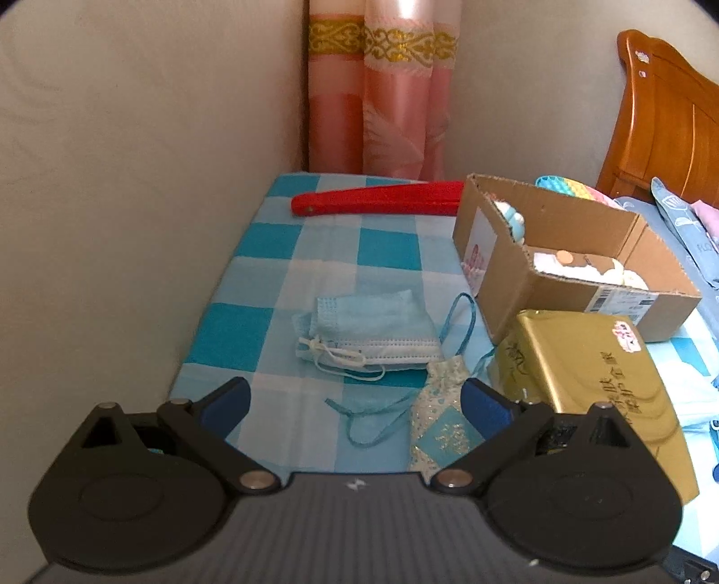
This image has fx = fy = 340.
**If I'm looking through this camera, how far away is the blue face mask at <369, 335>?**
I'd say 0.190 m.

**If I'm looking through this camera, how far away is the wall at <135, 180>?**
I'd say 0.136 m.

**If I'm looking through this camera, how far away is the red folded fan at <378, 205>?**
I'd say 0.338 m.

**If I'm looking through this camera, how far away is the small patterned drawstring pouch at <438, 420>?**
I'd say 0.163 m.

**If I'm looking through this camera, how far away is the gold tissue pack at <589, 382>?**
I'd say 0.131 m.

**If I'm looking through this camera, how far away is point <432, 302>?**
I'd say 0.254 m.

